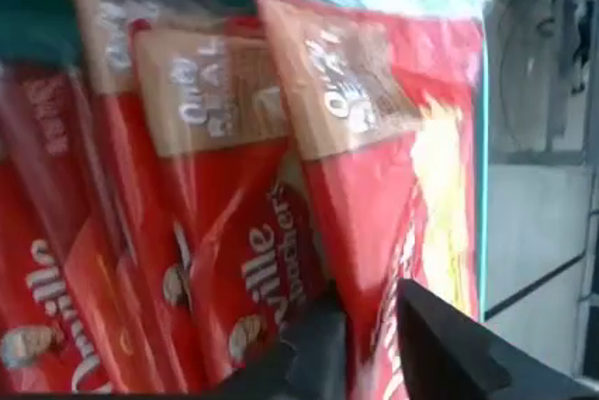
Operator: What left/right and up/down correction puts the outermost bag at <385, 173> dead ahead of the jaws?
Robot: 0.0in to the right and 1.2in up, then it's aligned.
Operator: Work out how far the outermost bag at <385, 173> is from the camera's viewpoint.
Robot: It's about 3.8in away.
